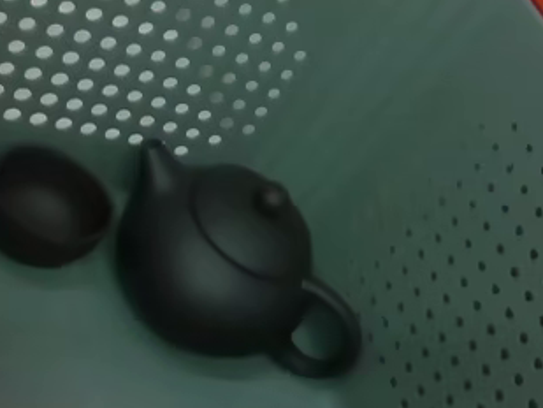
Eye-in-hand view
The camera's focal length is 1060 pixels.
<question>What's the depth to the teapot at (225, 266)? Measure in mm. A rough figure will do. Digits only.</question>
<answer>395</answer>
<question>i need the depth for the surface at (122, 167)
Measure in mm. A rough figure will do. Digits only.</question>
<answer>432</answer>
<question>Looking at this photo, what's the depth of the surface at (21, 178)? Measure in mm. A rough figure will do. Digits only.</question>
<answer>401</answer>
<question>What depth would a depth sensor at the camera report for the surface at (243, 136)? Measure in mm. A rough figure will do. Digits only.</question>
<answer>450</answer>
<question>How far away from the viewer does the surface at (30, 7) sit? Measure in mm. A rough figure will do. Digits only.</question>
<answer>367</answer>
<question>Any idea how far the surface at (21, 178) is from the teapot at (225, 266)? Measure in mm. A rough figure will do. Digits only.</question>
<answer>83</answer>
